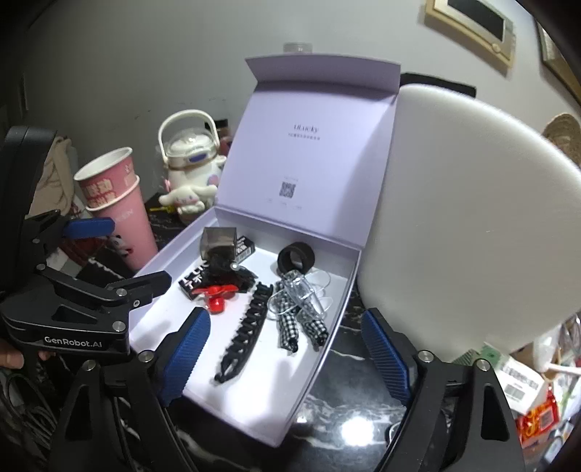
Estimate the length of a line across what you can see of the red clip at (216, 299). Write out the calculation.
Real size ≈ 3.3 cm
Edges: (214, 285), (219, 313)
Size in pixels = √((219 - 214)² + (313 - 285)²) = 28 px
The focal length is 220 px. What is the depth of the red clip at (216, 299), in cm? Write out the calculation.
Distance = focal length × real size / size in pixels = 220 × 3.3 / 28 = 25.9 cm
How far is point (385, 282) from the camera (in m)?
0.227
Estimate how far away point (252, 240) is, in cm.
32.7
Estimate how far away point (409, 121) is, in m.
0.187
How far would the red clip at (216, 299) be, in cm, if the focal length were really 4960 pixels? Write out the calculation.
Distance = focal length × real size / size in pixels = 4960 × 3.3 / 28 = 584.6 cm
